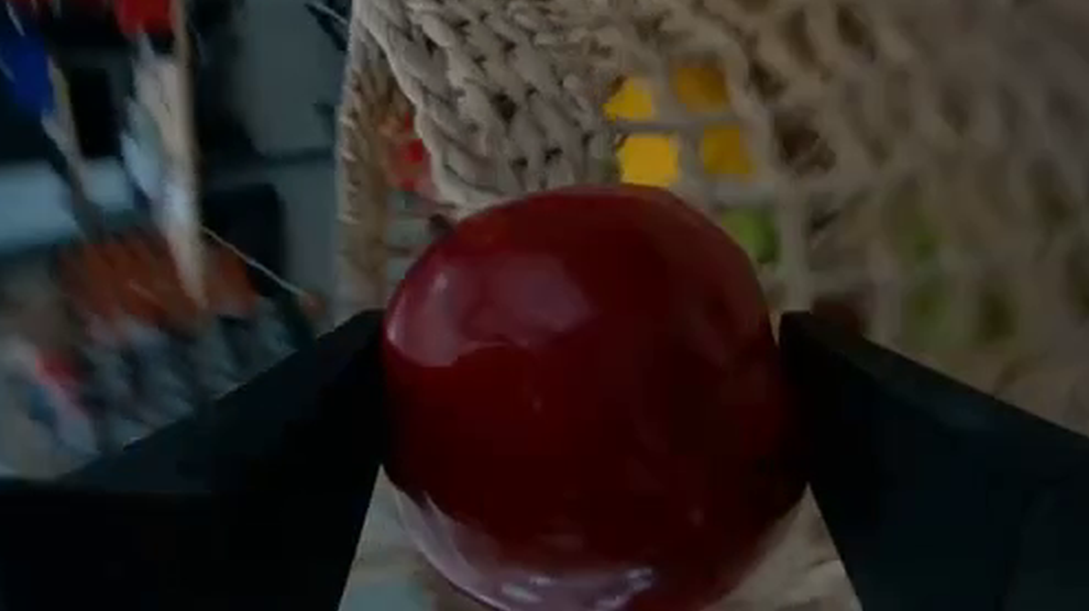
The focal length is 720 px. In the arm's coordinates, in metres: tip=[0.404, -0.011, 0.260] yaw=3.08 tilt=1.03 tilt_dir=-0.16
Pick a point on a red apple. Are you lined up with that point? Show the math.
Red apple: pixel (581, 398)
Where the gripper would land if lowered vertically: (1085, 213)
Gap right in the picture ~ 0.023 m (measured in the arm's xy plane; from this camera angle, the point appears left of the landing spot)
Gap up in the picture ~ 0.007 m (measured in the arm's xy plane; from this camera angle, the point appears below the landing spot)
Picture right, in the arm's axes = (cos(yaw), sin(yaw)) = (cos(3.08), sin(3.08)) = (-0.998, 0.062)
Picture up, in the arm's axes = (-sin(yaw), cos(yaw)) = (-0.062, -0.998)
Move = gap right * picture right + gap up * picture up = 0.023 * (-0.998, 0.062) + 0.007 * (-0.062, -0.998) = (-0.023, -0.006) m
New position = tip + move = (0.404, -0.011) + (-0.023, -0.006) = (0.381, -0.017) m
Distance to move = sqrt((-0.023)**2 + (-0.006)**2) = 0.024 m
Lined up (within 0.02 m)? 0.024 >= 0.02, so no
